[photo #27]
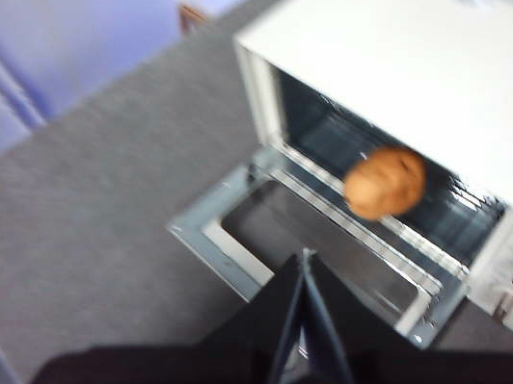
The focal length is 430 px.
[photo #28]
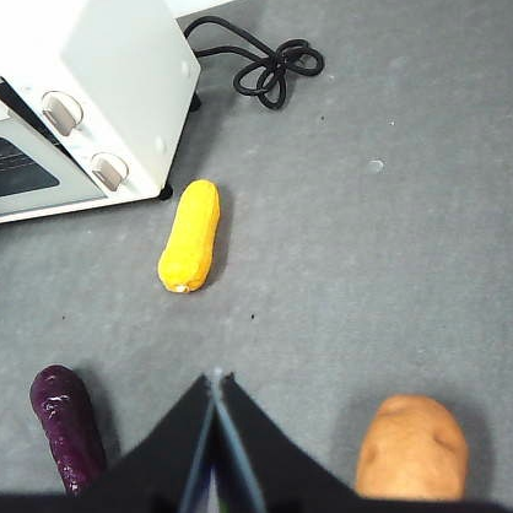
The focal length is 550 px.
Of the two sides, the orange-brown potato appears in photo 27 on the right.
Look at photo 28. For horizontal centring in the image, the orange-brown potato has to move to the left.
